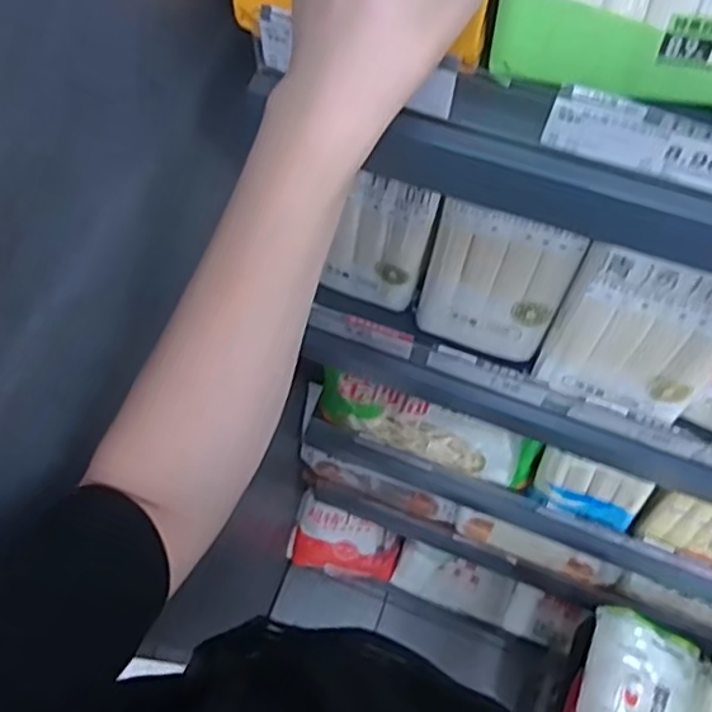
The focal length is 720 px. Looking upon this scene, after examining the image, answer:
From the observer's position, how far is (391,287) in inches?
24.79

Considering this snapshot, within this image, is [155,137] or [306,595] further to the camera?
[306,595]

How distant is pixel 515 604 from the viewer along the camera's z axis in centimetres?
139.6

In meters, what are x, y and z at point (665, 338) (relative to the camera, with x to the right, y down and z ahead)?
(0.218, -0.014, 0.525)

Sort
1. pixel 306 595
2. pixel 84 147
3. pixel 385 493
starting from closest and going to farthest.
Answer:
pixel 84 147
pixel 385 493
pixel 306 595

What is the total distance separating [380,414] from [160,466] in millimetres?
516

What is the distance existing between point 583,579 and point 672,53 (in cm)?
91.0

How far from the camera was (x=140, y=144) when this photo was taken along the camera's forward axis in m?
0.356

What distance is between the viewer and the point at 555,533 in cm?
108.4

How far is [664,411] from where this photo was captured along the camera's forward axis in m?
0.580

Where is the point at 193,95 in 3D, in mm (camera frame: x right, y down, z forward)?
(-90, -144, 388)

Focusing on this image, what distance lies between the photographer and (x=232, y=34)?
0.397 meters

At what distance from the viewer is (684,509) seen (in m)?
0.801

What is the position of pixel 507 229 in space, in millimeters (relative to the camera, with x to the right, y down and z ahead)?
(110, -93, 530)

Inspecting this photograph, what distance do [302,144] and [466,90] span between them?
0.438 ft

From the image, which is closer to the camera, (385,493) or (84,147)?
(84,147)

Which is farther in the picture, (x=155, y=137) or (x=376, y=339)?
(x=376, y=339)

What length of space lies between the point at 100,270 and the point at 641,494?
0.639 meters

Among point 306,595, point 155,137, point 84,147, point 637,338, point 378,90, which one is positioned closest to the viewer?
point 378,90

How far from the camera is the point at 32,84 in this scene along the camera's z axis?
26.8 centimetres

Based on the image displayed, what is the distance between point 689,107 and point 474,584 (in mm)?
1166

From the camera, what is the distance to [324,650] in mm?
543

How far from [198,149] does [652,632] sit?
84.5 centimetres
